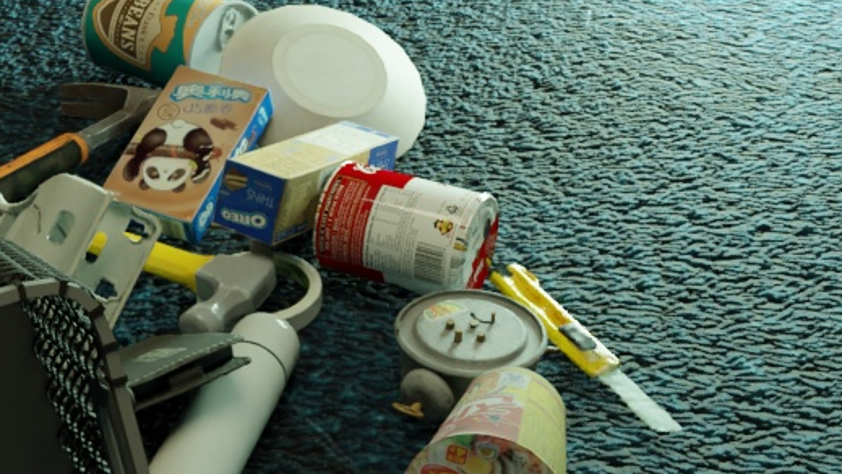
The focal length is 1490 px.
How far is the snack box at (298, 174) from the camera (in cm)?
116.4
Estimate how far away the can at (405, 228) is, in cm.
112.3
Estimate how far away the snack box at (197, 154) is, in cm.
122.9
